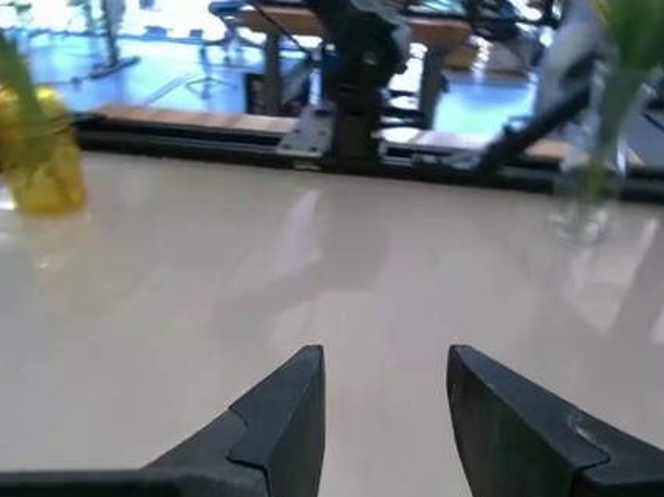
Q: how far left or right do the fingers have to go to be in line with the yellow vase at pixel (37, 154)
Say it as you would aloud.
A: eleven inches left
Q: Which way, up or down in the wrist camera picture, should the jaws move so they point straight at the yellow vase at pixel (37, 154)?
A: up
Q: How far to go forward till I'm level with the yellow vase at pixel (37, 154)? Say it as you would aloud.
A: thirteen inches
